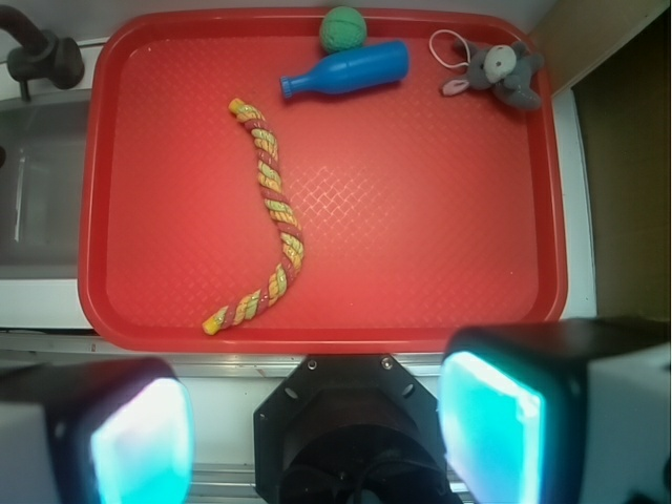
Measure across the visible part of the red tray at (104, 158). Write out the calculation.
Actual span ≈ 40.8 cm
Opposite edges: (84, 181), (559, 181)
Span in the image = 559 - 84 = 475 px
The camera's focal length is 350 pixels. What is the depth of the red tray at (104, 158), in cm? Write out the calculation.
Distance = focal length * actual span / span in the image = 350 * 40.8 / 475 = 30.1 cm
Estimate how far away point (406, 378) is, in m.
0.271
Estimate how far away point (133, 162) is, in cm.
29.6
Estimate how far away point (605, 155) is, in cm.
28.8
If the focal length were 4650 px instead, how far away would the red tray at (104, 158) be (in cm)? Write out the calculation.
Distance = focal length * actual span / span in the image = 4650 * 40.8 / 475 = 399.4 cm
